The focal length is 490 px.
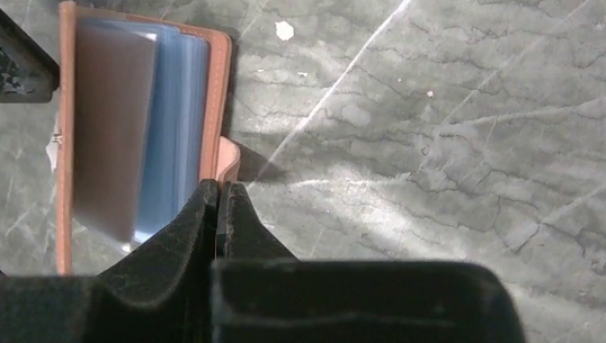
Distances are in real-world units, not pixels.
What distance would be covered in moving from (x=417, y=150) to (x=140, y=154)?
116 millimetres

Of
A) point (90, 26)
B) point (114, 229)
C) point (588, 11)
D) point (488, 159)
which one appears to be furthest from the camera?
point (114, 229)

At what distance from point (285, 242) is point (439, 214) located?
0.062m

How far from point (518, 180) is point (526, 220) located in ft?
0.041

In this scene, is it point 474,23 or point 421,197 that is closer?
point 474,23

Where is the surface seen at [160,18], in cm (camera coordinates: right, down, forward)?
(-6.1, -6.5, 19.8)

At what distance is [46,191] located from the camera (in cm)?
26.9

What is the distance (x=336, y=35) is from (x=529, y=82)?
6.0cm

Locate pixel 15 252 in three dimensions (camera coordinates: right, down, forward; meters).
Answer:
(-0.188, 0.053, 0.303)

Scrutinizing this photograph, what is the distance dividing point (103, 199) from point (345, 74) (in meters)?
0.135

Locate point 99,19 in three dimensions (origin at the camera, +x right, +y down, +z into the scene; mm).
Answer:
(-88, -66, 199)

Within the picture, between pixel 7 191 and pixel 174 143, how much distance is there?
0.163 meters

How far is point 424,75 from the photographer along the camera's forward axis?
0.156 meters

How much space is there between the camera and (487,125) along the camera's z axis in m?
0.152

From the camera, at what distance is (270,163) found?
192 millimetres

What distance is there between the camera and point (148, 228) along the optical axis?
0.730ft

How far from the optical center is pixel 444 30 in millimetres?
150

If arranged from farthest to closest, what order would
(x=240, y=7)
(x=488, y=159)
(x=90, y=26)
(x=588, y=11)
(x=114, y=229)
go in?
(x=114, y=229) > (x=90, y=26) > (x=240, y=7) > (x=488, y=159) > (x=588, y=11)

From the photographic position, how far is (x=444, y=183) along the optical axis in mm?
163

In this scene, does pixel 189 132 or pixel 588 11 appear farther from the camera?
pixel 189 132

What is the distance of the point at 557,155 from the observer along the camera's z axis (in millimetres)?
146

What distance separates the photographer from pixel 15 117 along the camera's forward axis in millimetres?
267
